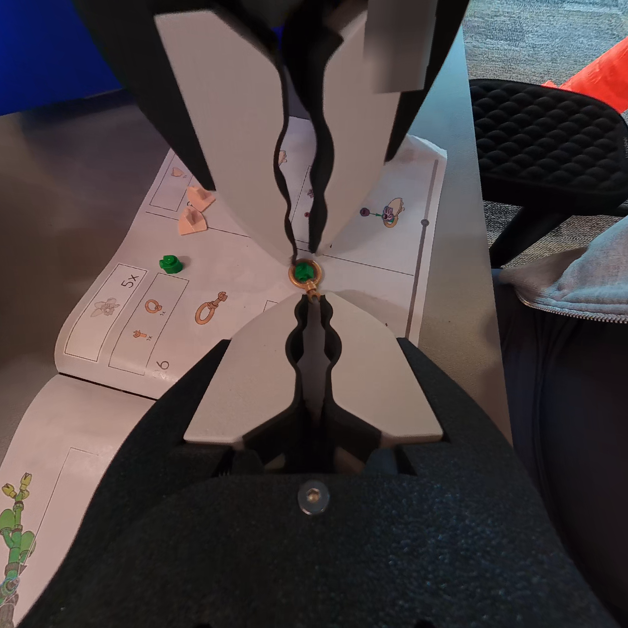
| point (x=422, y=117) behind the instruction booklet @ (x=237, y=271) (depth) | 0.03 m. |
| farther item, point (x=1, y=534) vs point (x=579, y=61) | Point (x=579, y=61). |
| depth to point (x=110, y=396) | 0.13 m. |
